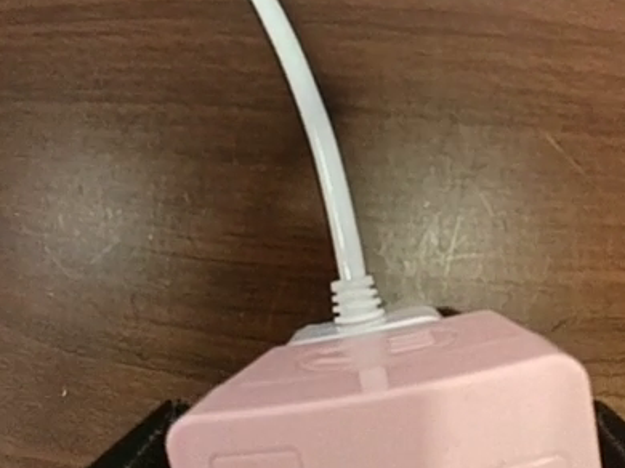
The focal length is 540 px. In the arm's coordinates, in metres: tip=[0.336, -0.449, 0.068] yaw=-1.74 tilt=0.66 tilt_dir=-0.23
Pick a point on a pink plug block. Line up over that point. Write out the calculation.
Pink plug block: pixel (452, 420)
Going straight down, the gripper lands at: (385, 434)
Gap right in the picture: about 0.006 m
Gap up in the picture: about 0.011 m
Picture right, in the arm's axes = (cos(yaw), sin(yaw)) = (cos(-1.74), sin(-1.74)) = (-0.168, -0.986)
Picture up, in the arm's axes = (-sin(yaw), cos(yaw)) = (0.986, -0.168)
Move = gap right * picture right + gap up * picture up = 0.006 * (-0.168, -0.986) + 0.011 * (0.986, -0.168) = (0.010, -0.008) m
Goal = tip + move = (0.336, -0.449) + (0.010, -0.008) = (0.346, -0.457) m
Distance to move = sqrt(0.010^2 + (-0.008)^2) = 0.013 m
Lined up to begin with (within 0.02 m)? 0.013 < 0.02, so yes
